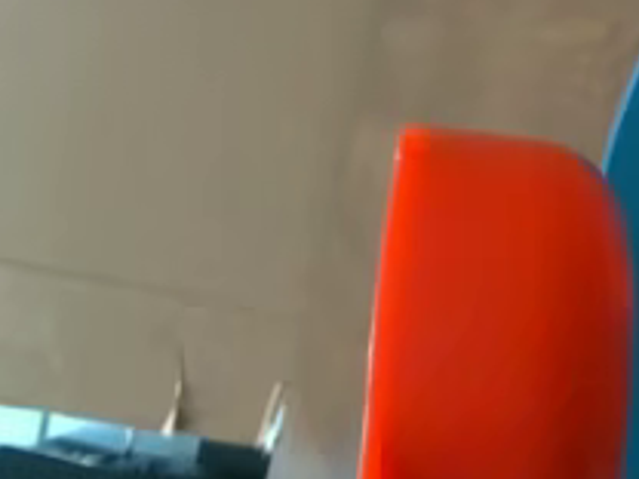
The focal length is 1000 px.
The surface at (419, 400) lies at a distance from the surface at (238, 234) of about 90 cm.
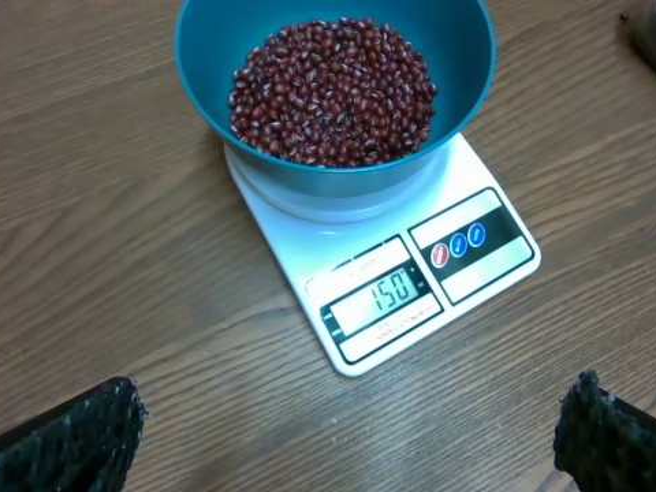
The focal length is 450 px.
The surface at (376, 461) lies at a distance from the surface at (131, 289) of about 18 cm.
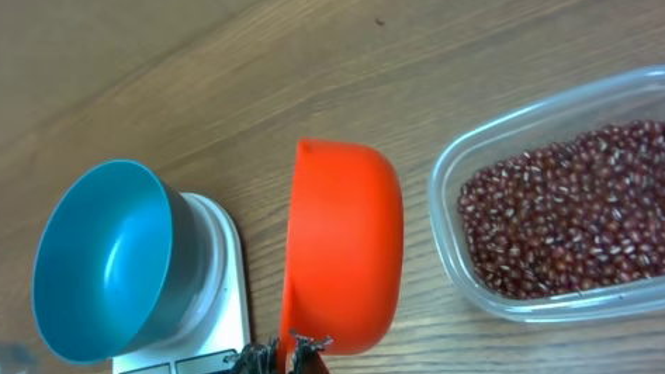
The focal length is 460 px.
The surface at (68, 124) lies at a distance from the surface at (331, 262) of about 64 cm.
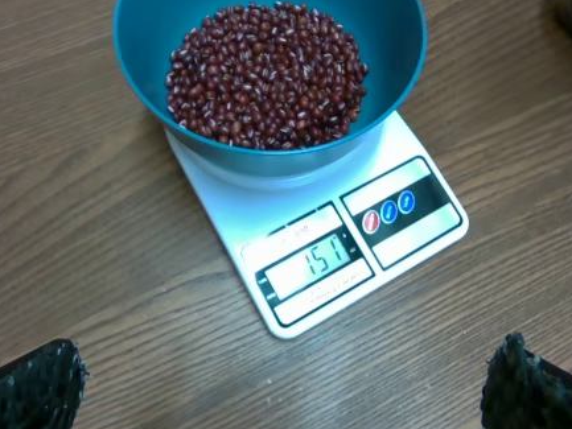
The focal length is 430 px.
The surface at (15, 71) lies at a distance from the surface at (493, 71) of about 38 cm.
